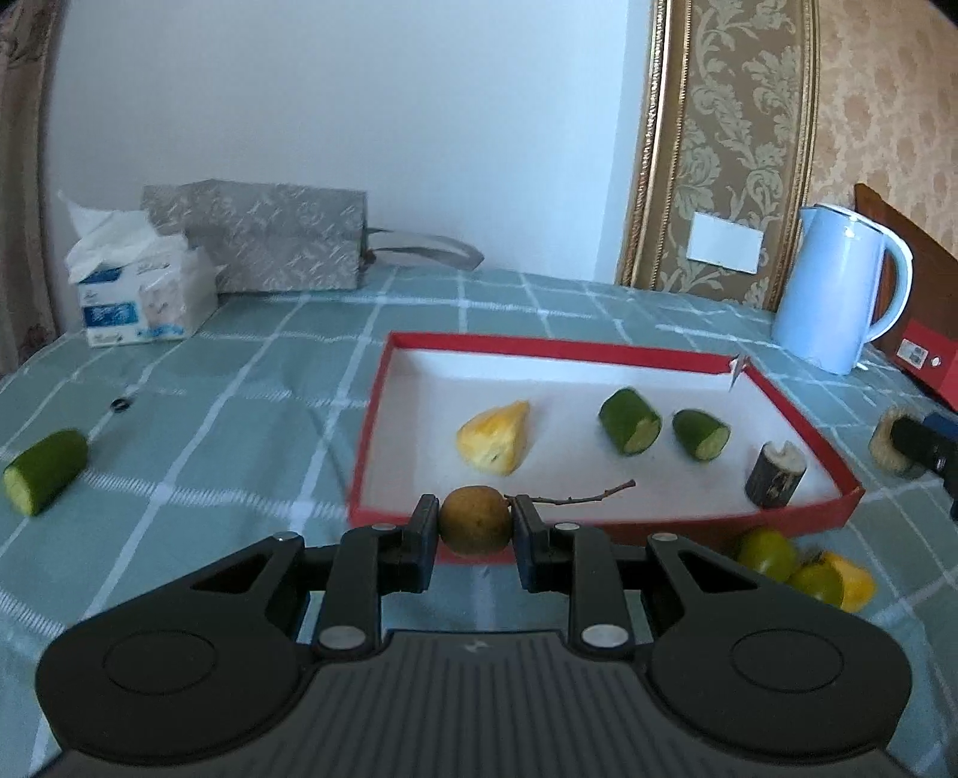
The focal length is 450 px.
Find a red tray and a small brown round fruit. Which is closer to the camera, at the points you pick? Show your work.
Red tray: pixel (605, 350), depth ≈ 35.0 cm
Small brown round fruit: pixel (476, 519), depth ≈ 12.8 cm
Depths: 12.8 < 35.0
Answer: small brown round fruit
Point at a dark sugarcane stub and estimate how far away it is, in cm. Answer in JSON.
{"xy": [774, 474], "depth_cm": 22.5}
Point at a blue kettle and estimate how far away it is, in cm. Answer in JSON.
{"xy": [839, 288], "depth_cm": 45.1}
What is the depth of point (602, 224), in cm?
76.6
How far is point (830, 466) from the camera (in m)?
0.243
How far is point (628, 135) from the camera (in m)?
0.639
